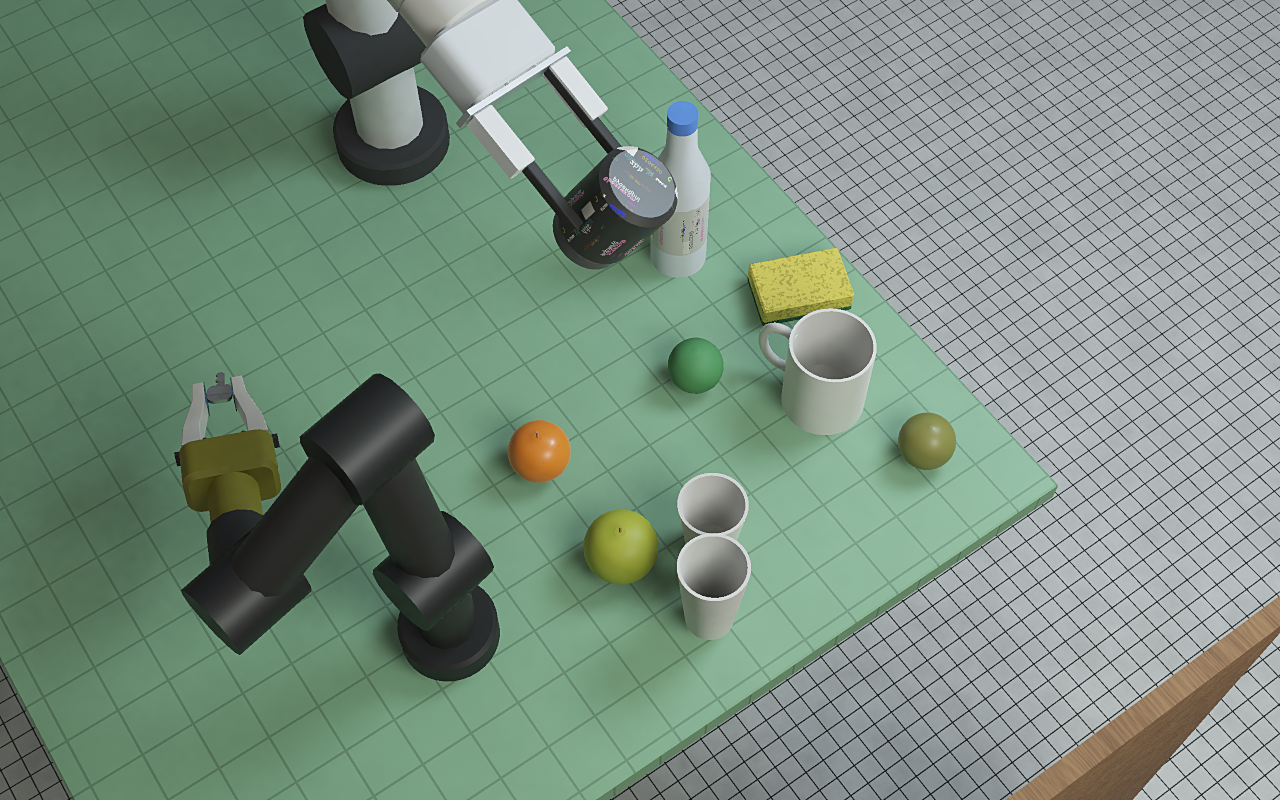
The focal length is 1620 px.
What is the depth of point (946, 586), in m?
2.265
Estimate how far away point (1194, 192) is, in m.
2.618
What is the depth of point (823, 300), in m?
1.677
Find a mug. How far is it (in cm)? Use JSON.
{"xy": [827, 357], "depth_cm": 165.2}
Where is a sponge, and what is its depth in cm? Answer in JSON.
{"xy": [799, 286], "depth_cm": 168.5}
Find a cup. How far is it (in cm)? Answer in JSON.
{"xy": [712, 577], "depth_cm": 150.4}
